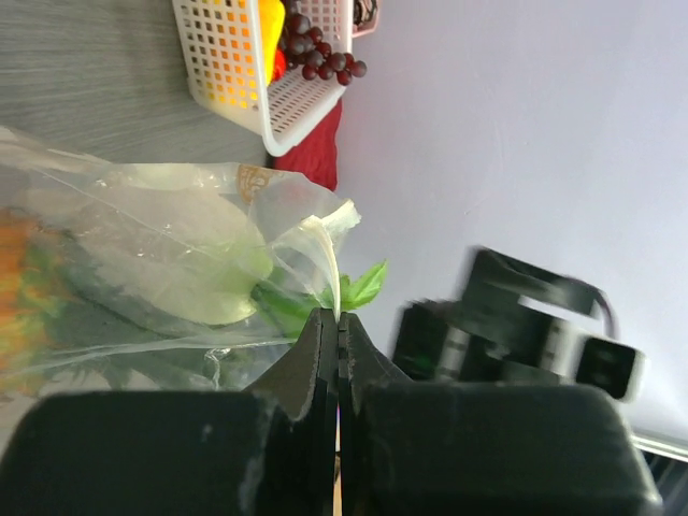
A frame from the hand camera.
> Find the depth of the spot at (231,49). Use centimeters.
Close to 35.9 cm.
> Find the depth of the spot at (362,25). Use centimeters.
Close to 68.3 cm.
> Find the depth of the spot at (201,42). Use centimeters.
Close to 37.5 cm.
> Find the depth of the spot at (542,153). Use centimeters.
Close to 74.6 cm.
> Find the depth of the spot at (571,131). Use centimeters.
Close to 71.8 cm.
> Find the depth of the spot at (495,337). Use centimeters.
Close to 31.0 cm.
